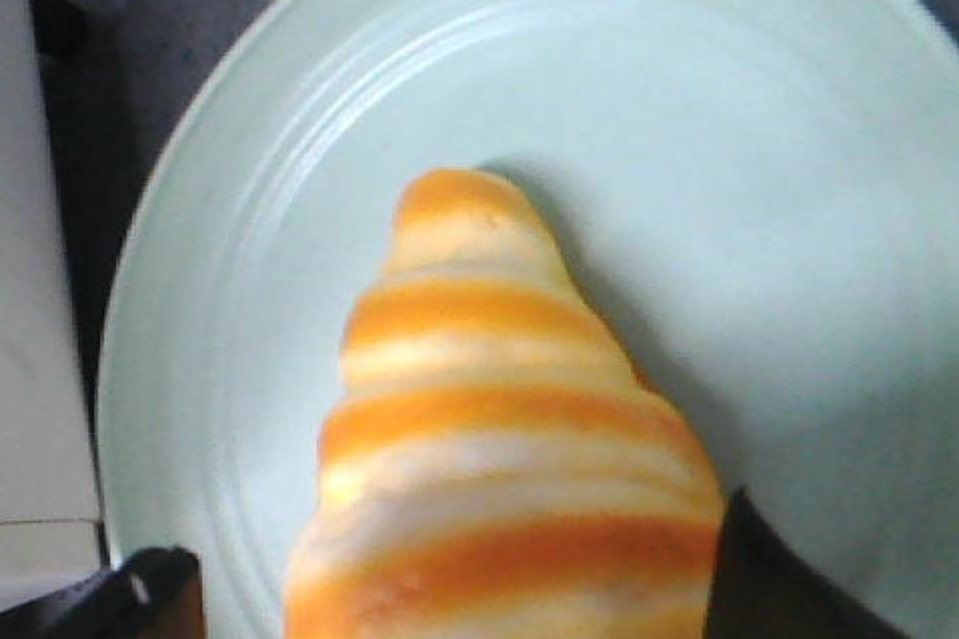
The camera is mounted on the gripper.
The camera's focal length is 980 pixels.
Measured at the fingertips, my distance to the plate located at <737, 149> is 0.11 m.
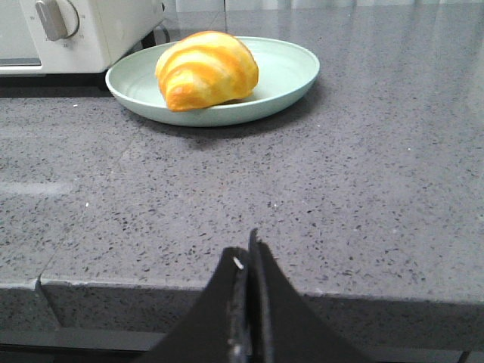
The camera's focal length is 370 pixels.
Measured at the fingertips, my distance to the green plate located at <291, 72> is 0.30 m.
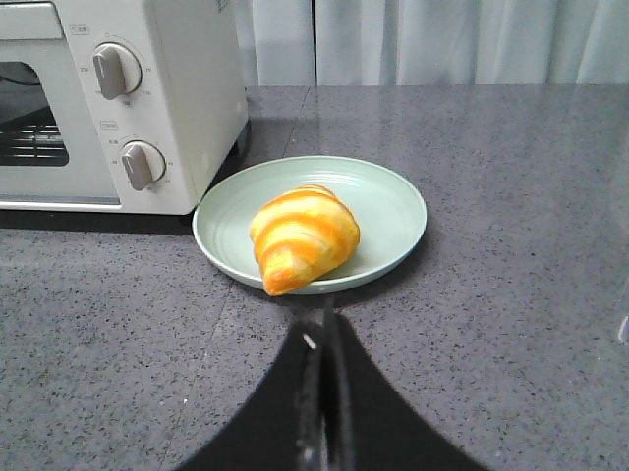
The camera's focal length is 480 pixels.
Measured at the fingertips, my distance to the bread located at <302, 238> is 0.21 m.
